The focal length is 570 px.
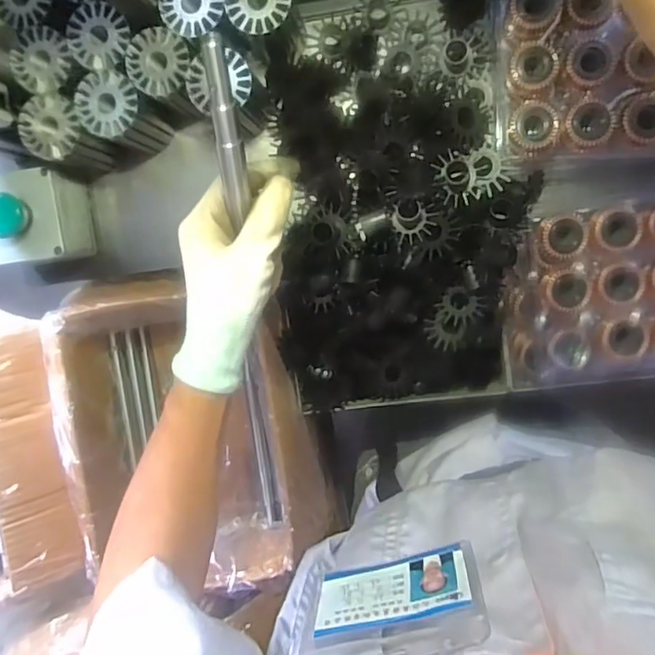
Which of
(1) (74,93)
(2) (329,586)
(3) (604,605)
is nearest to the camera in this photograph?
(3) (604,605)

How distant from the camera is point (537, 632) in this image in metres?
0.271

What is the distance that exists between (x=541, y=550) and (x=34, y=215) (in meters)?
0.481

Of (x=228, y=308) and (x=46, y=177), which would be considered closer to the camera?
(x=228, y=308)

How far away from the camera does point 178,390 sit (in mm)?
396

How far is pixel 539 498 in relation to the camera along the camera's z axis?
1.198 ft

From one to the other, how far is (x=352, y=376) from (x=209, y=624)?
0.301 meters

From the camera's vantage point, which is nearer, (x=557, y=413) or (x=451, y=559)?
(x=451, y=559)

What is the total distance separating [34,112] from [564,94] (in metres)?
0.442

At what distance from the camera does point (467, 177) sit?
18.06 inches

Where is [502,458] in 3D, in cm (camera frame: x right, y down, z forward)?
(15.6, 11.6, 50.8)

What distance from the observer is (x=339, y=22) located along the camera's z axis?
50.8 cm

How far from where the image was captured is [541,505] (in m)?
0.356

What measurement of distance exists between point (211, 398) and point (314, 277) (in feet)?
0.555

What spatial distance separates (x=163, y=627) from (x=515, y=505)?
22.9 centimetres

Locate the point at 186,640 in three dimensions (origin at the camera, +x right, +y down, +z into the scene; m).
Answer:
(-0.079, 0.176, 0.330)

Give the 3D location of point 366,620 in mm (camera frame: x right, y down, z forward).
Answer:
(21, 159, 313)

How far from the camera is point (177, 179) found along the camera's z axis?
1.853 ft

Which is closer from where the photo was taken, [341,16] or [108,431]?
[341,16]

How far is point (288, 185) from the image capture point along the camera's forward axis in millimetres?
375

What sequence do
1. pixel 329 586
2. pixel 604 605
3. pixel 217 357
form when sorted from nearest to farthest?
pixel 604 605
pixel 329 586
pixel 217 357

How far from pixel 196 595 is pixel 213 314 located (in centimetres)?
20.2

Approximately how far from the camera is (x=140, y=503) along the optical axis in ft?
1.302
